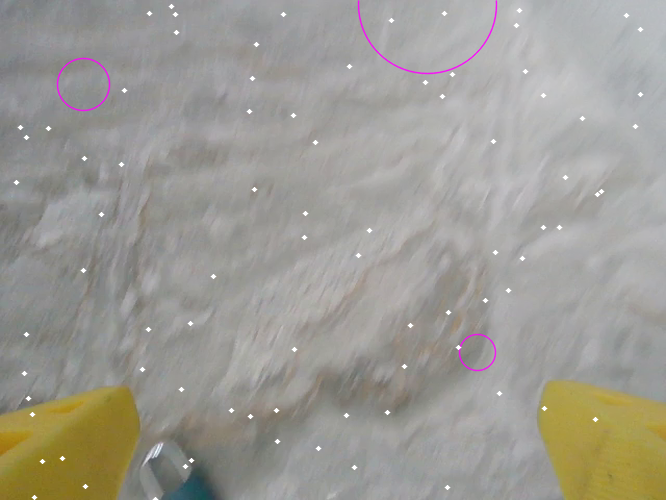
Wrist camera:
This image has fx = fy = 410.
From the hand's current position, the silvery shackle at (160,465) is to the left.
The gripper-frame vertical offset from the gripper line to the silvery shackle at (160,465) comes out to 11.5 cm down.
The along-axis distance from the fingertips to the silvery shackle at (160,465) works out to 7.0 cm.
